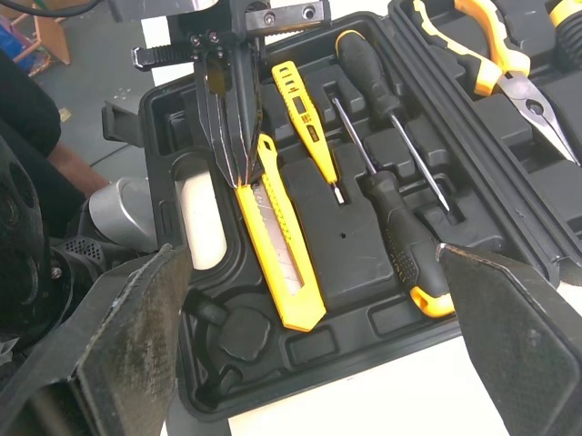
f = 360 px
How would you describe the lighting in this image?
The scene is brightly lit, and the white surface beneath the case appears overexposed.
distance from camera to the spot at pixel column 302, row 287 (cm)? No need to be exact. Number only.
19
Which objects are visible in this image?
The image shows an open black case containing hand tools with yellow parts, along with robotic gripper parts.
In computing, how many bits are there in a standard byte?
Eight bits.
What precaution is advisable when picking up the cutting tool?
Keep clear of the blade.
